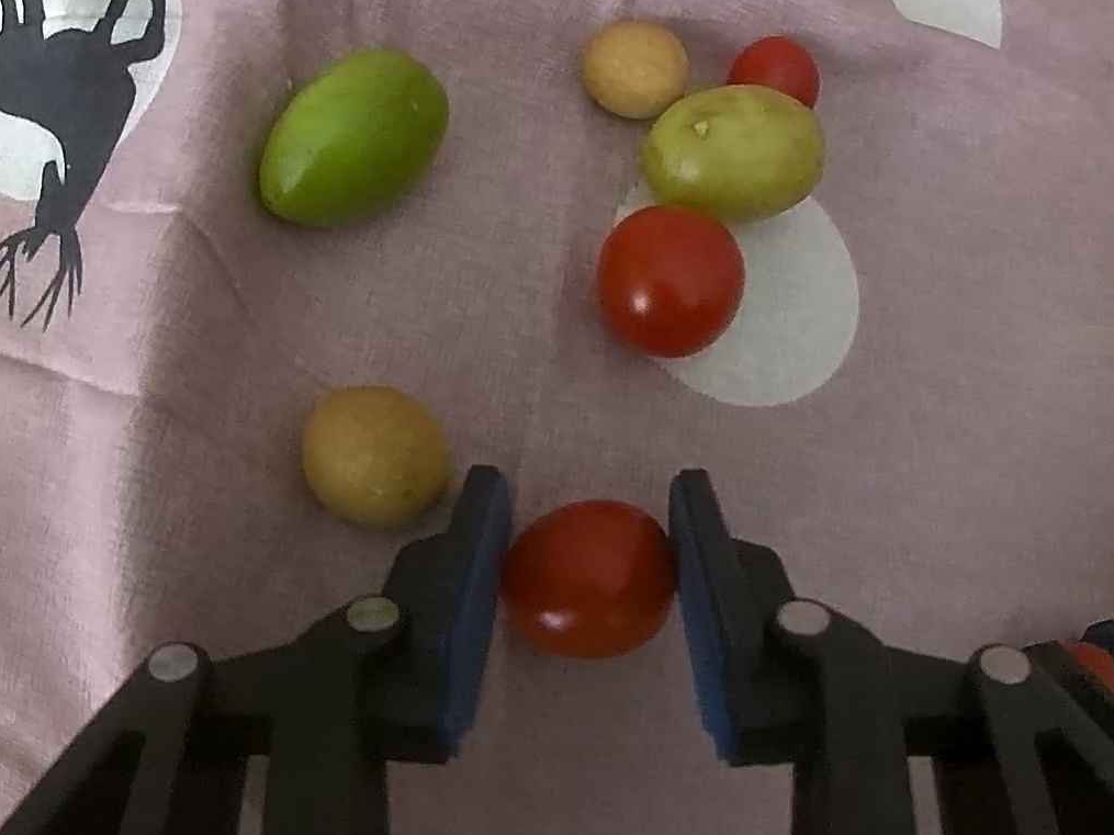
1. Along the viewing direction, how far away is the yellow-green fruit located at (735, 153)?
about 144 millimetres
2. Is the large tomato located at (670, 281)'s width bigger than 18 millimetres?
yes
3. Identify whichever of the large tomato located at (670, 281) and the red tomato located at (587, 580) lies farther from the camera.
the large tomato
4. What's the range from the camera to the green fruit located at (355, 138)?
about 121 millimetres
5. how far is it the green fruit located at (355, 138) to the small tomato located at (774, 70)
about 110 millimetres
